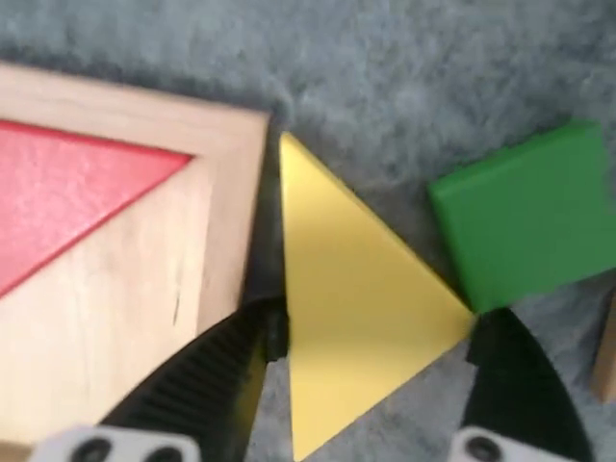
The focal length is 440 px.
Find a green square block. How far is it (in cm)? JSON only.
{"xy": [529, 221], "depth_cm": 9.9}
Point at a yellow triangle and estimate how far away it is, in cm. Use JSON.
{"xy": [356, 319], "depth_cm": 11.1}
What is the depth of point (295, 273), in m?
0.106
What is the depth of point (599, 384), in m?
0.122
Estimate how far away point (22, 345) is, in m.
0.119
